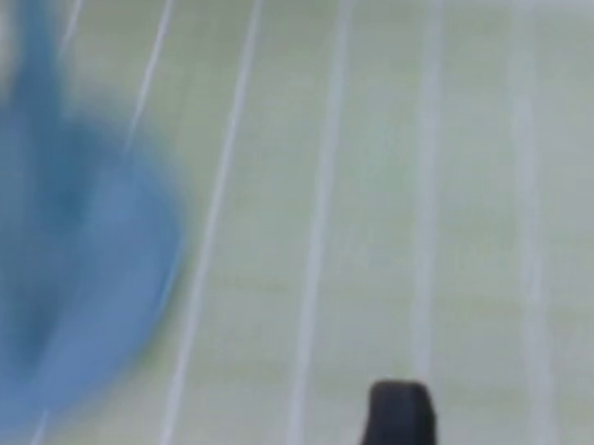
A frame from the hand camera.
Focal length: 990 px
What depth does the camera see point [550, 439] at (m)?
0.395

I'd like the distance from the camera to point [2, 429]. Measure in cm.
37.9

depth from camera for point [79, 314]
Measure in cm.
41.5

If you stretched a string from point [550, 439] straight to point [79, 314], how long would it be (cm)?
19.7

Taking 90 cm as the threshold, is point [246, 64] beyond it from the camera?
No

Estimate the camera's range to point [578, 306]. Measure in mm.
438

